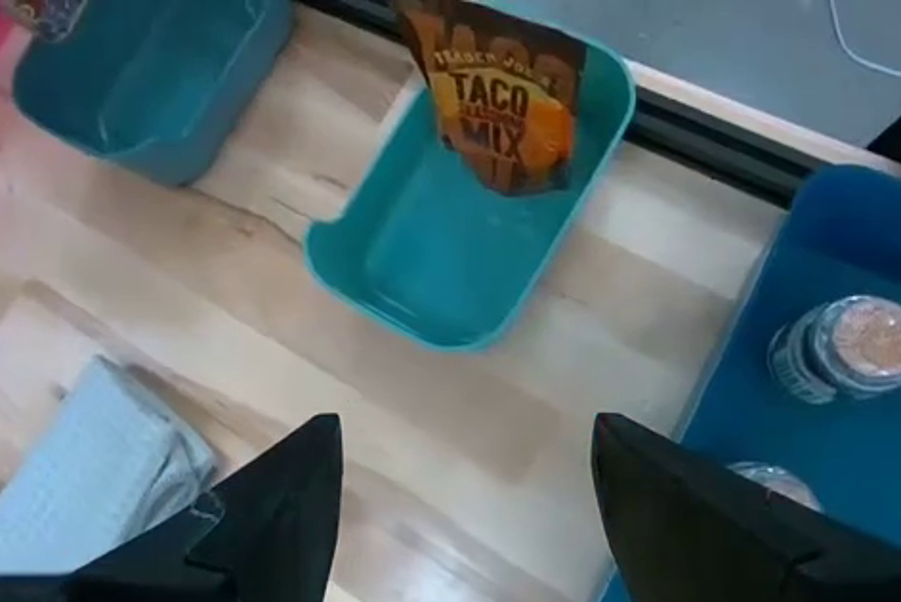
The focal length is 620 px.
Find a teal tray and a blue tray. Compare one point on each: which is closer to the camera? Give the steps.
Teal tray: at (436, 249), depth ≈ 33.1 cm
Blue tray: at (140, 88), depth ≈ 38.8 cm
Depths: 33.1 < 38.8
Closer to the camera: teal tray
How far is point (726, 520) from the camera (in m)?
0.069
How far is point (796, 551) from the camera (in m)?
0.062
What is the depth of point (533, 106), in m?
0.252
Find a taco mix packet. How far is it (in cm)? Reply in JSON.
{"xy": [499, 64], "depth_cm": 23.9}
